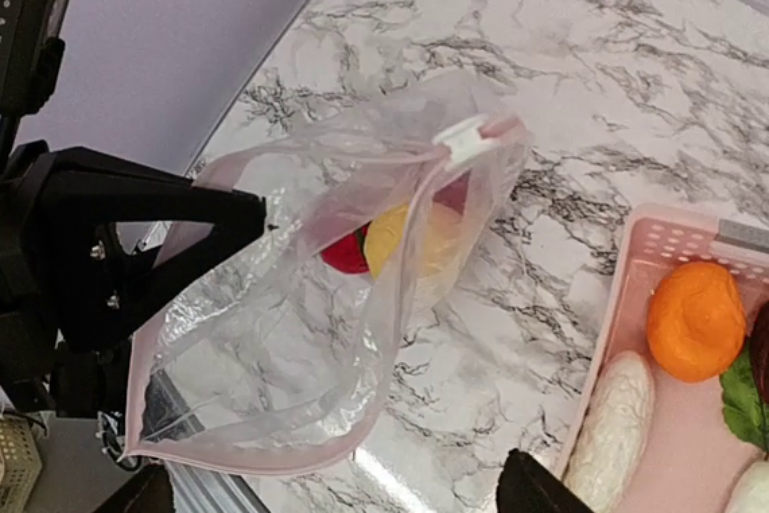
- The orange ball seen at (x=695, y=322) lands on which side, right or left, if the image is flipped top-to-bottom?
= right
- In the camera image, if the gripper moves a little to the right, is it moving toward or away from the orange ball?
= toward
